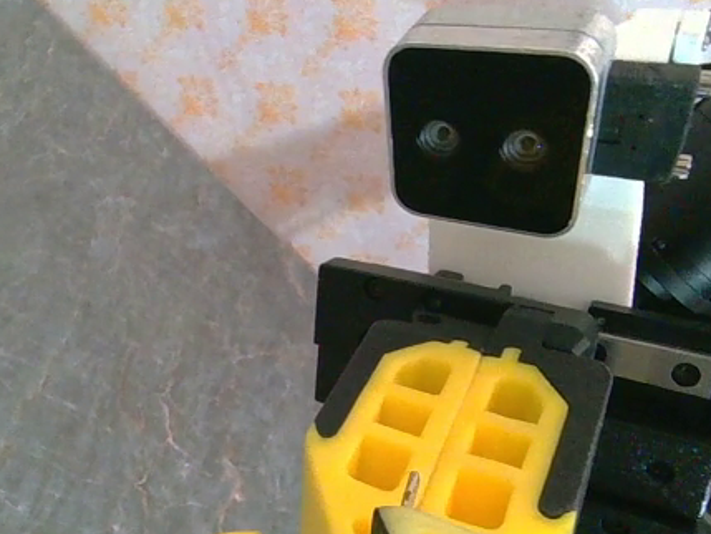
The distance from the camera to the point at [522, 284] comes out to 17.3 cm.
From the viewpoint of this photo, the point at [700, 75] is 13.0 cm away.
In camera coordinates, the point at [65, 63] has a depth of 65.4 cm.
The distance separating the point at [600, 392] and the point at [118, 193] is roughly 53.9 cm.
